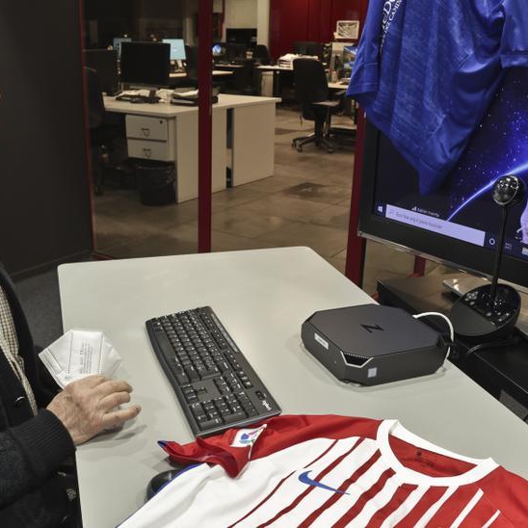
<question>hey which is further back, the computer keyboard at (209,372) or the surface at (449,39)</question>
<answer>The surface at (449,39) is farther.</answer>
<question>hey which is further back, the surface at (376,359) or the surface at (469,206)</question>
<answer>The surface at (469,206) is farther.</answer>
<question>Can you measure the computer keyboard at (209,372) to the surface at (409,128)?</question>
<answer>It's about 2.4 feet.</answer>
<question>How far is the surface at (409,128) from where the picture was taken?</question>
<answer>Somewhere near 5.6 feet.</answer>
